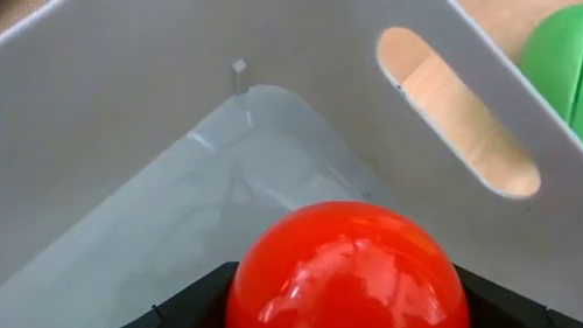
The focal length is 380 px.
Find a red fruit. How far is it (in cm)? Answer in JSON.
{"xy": [348, 309], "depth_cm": 6.8}
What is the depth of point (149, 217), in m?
0.134
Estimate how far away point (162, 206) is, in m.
0.135
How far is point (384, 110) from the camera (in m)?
0.113
